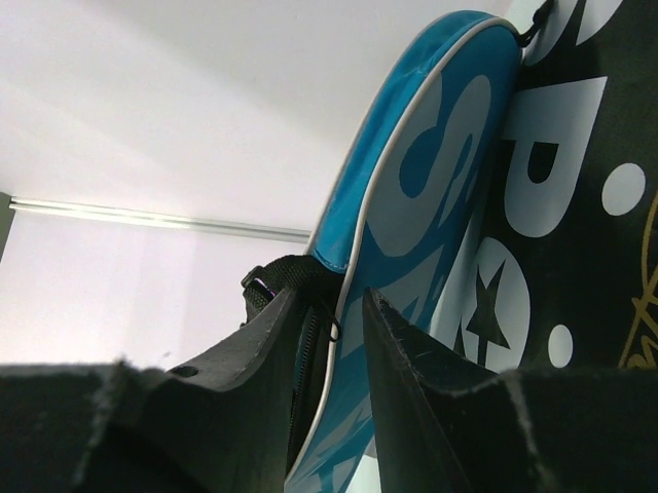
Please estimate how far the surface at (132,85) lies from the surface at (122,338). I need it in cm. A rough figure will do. 73
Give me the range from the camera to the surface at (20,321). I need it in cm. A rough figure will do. 100
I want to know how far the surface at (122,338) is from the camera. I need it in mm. 1013
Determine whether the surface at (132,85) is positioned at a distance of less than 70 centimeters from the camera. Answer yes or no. Yes.
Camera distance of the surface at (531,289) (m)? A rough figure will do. 0.20
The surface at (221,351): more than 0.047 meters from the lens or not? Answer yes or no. Yes.
